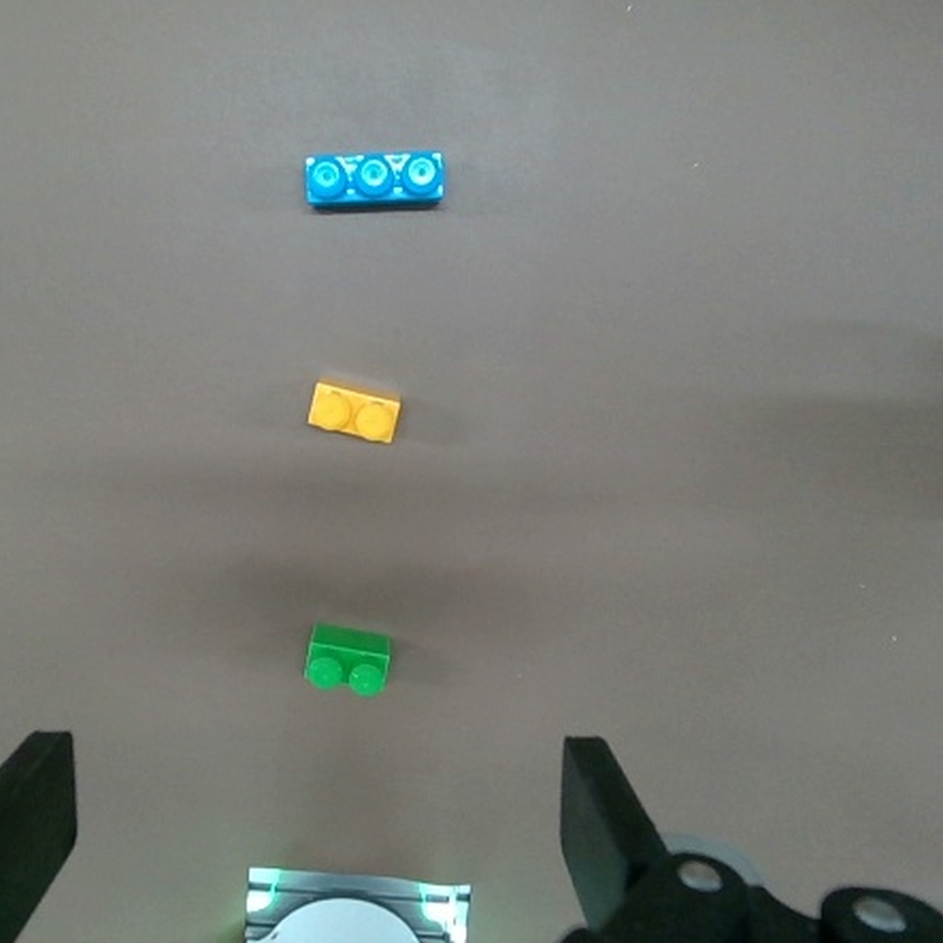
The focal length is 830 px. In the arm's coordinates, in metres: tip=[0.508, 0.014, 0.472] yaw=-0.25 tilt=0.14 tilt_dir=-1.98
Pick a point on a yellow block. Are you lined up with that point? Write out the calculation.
Yellow block: pixel (341, 409)
Where the gripper would land: (374, 380)
Gap right in the picture ≈ -0.024 m
Gap up in the picture ≈ -0.015 m
Picture right, in the arm's axes = (cos(yaw), sin(yaw)) = (cos(-0.25), sin(-0.25)) = (0.969, -0.247)
Picture up, in the arm's axes = (-sin(yaw), cos(yaw)) = (0.247, 0.969)
Move = gap right × picture right + gap up × picture up = -0.024 × (0.969, -0.247) + (-0.015) × (0.247, 0.969) = (-0.027, -0.009) m
Target = tip + move = (0.508, 0.014) + (-0.027, -0.009) = (0.481, 0.005) m
Distance to move = √((-0.027)² + (-0.009)²) = 0.028 m
Lined up (within 0.02 m)? 0.028 ≥ 0.02, so no
